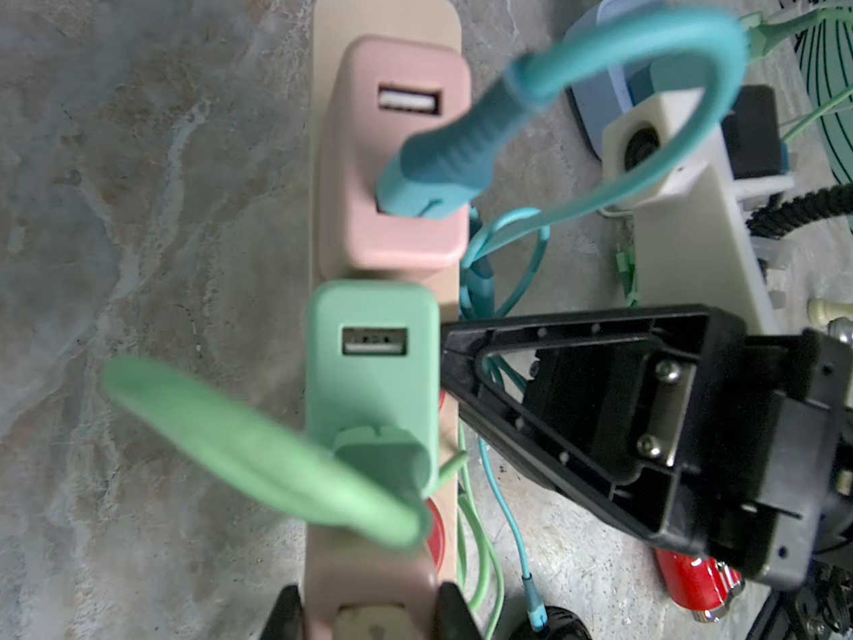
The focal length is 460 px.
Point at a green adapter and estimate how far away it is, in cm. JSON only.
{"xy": [371, 320], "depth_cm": 9.2}
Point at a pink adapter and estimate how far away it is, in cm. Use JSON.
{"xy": [402, 89], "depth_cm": 9.7}
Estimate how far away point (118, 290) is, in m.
0.185
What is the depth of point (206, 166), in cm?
20.2
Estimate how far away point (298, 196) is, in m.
0.221
